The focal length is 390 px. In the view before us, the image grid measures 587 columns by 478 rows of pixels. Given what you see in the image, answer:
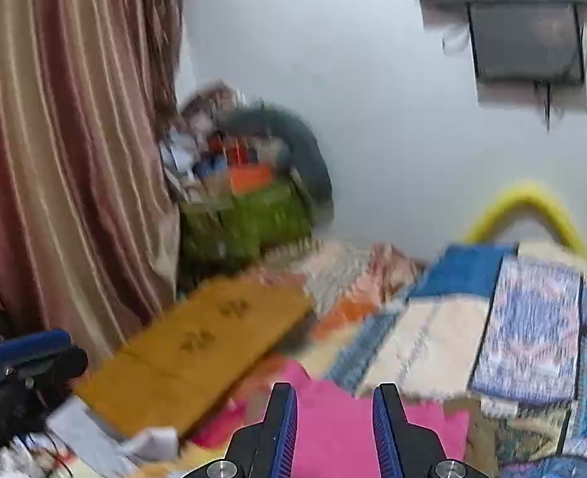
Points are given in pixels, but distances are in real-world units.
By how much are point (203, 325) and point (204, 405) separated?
0.274 m

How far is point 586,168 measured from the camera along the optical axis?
1125 mm

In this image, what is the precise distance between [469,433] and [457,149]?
4.143 feet

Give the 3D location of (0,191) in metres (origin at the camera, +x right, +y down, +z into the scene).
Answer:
(-1.174, -0.243, 1.250)

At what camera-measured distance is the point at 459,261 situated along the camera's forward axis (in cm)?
80.3

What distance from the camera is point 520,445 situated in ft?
1.167

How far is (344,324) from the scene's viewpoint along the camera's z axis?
0.935 m

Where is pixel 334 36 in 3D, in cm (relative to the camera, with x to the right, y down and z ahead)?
(15.5, -89.5, 155.8)

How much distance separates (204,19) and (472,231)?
178.4 centimetres

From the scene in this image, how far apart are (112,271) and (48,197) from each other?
17.66 inches

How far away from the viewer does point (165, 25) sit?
6.138ft

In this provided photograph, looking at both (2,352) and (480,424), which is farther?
(480,424)

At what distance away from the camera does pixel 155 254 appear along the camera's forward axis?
1737 millimetres

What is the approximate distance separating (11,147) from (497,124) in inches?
74.53

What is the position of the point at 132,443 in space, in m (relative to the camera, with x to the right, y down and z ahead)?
(-0.264, 0.309, 0.523)

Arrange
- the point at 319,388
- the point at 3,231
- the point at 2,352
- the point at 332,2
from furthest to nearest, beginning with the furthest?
the point at 332,2 → the point at 3,231 → the point at 319,388 → the point at 2,352

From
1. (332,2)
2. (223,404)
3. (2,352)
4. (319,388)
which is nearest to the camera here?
(2,352)

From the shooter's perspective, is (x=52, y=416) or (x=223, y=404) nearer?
(x=223, y=404)

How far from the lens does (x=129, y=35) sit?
1.706m

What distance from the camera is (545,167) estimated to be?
122.8 centimetres

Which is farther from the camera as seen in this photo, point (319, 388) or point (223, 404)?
point (223, 404)

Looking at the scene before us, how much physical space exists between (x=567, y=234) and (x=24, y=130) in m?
2.194

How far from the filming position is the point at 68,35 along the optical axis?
1415 mm
